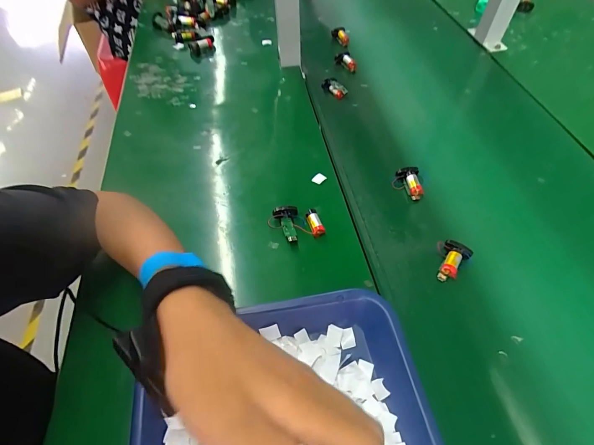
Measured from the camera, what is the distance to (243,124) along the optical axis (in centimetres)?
56.2

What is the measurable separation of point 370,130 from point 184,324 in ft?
1.583

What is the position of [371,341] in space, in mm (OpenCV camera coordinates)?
(78, 125, 343)

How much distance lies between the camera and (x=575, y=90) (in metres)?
0.600

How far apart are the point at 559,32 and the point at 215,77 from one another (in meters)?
0.763

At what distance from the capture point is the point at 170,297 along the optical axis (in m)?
0.207

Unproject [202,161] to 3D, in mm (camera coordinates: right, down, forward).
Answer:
(-146, -95, 504)

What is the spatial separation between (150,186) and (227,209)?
0.125 metres

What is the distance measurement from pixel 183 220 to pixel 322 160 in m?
0.223

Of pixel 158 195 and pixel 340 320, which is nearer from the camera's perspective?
pixel 340 320

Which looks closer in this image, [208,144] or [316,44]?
[208,144]

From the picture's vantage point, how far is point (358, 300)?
13.53 inches

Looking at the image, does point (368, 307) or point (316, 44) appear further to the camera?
point (316, 44)

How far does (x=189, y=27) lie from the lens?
67.7 centimetres

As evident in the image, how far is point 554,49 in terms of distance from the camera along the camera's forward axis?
693mm

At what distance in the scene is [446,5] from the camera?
2.700ft

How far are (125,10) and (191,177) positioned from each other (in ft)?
2.711

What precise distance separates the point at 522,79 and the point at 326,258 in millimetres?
558

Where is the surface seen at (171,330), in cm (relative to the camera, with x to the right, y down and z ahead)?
(-7.3, 6.3, 18.8)

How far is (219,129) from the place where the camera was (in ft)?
1.785

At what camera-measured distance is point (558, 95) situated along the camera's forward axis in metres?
0.592

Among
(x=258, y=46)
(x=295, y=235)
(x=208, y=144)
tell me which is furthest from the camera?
(x=258, y=46)

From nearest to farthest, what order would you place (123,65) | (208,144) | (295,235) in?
(295,235)
(208,144)
(123,65)
